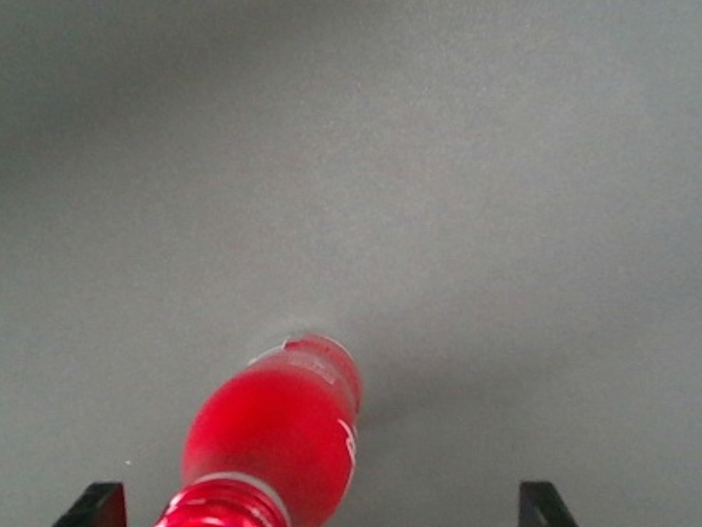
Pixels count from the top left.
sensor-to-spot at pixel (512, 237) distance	0.302m
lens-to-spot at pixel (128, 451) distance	0.308m
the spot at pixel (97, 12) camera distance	0.310m
